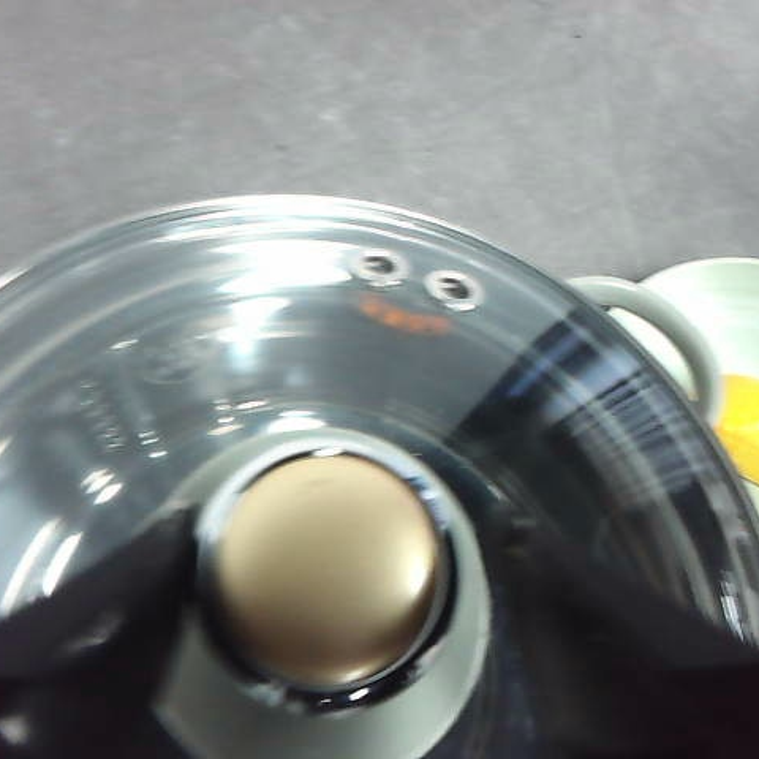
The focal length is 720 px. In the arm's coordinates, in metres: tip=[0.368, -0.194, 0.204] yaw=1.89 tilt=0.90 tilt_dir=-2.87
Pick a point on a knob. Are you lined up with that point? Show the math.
Knob: at (326, 571)
Where the gripper would land if it went straight down: (345, 525)
Offset right in the image ≈ -0.003 m
Offset up in the image ≈ -0.009 m
Image right, in the arm's axes = (cos(yaw), sin(yaw)) = (cos(1.89), sin(1.89)) = (-0.314, 0.949)
Image up, in the arm's axes = (-sin(yaw), cos(yaw)) = (-0.949, -0.314)
Move = offset right × image right + offset up × image up = -0.003 × (-0.314, 0.949) + (-0.009) × (-0.949, -0.314) = (0.009, 0.000) m
New position = tip + move = (0.368, -0.194) + (0.009, 0.000) = (0.377, -0.194) m
Distance to move = √(0.009² + 0.000²) = 0.009 m
Lined up (within 0.02 m)? 0.009 < 0.02, so yes
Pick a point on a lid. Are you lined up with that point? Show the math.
Lid: at (225, 317)
Where the gripper would land if it went straight down: (345, 525)
Offset right in the image ≈ -0.032 m
Offset up in the image ≈ 0.083 m
Image right, in the arm's axes = (cos(yaw), sin(yaw)) = (cos(1.89), sin(1.89)) = (-0.314, 0.949)
Image up, in the arm's axes = (-sin(yaw), cos(yaw)) = (-0.949, -0.314)
Move = offset right × image right + offset up × image up = -0.032 × (-0.314, 0.949) + 0.083 × (-0.949, -0.314) = (-0.069, -0.056) m
New position = tip + move = (0.368, -0.194) + (-0.069, -0.056) = (0.299, -0.250) m
Distance to move = √((-0.069)² + (-0.056)²) = 0.089 m
Lined up (within 0.02 m)? 0.089 ≥ 0.02, so no
